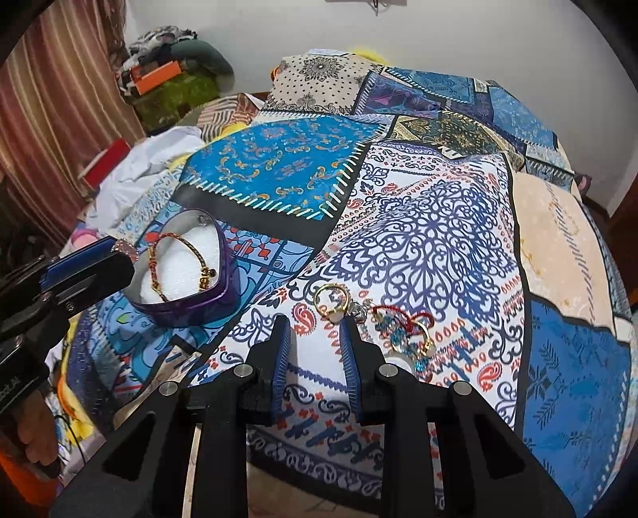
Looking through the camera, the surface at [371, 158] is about 24.4 cm away.
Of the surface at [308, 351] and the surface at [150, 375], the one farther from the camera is the surface at [150, 375].
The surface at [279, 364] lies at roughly 8.4 cm from the camera.
